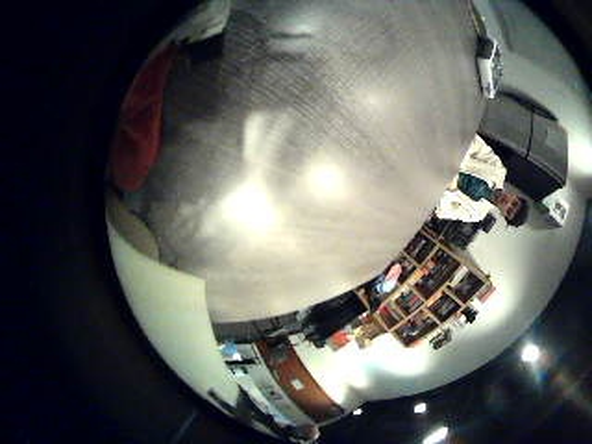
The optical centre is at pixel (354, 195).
how far the spot at 271,309 from the spot at 435,271
Options: 203 cm | 417 cm

203 cm

Need depth of the spot at 324,111 from the camera.
Options: 9 cm | 5 cm | 3 cm

9 cm

How much distance separates the camera from the spot at 435,271?
Options: 92 cm | 450 cm | 156 cm | 265 cm

156 cm

Camera distance of the spot at 433,308?
Options: 281 cm | 135 cm

135 cm

Given the spot at 348,293 and the spot at 285,291, return the one farther from the camera.
Options: the spot at 285,291 | the spot at 348,293

the spot at 348,293

